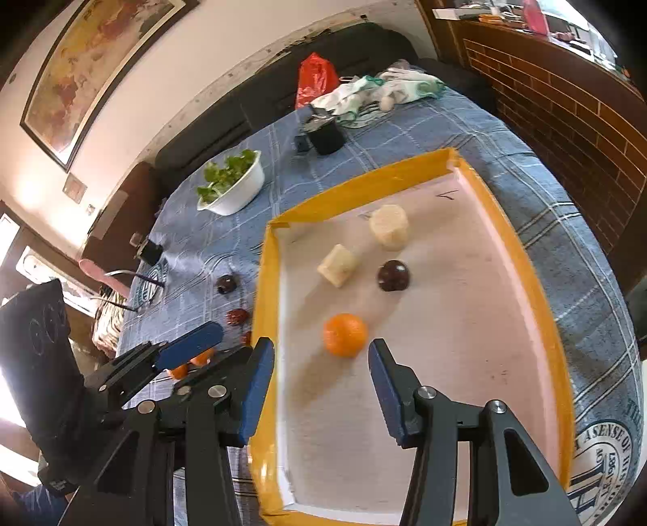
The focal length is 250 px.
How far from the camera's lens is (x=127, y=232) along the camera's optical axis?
125.0 centimetres

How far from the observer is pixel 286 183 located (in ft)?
1.248

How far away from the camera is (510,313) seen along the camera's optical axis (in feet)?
0.494

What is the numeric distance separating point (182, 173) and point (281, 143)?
141.5 cm

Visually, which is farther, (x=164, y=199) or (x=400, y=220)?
(x=164, y=199)

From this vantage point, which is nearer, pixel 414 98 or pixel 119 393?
pixel 119 393

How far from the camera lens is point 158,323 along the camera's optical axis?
0.406m

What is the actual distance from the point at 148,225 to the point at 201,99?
951 mm

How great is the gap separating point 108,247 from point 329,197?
1546mm

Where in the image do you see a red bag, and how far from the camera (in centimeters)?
(318,79), 75.4 centimeters

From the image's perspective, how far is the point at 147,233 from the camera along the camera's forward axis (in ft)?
4.567

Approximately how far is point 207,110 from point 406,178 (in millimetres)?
1633

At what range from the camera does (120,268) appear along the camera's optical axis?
1169 millimetres

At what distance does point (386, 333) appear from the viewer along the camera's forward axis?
0.201m

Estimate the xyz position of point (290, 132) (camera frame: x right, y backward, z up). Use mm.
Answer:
(-66, -491, 334)

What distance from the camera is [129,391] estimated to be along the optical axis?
0.126 m

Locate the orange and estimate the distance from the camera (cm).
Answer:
(345,335), 19.1 cm

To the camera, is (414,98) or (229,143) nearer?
(414,98)

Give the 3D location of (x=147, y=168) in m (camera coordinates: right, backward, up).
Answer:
(-1.343, -1.459, 0.867)
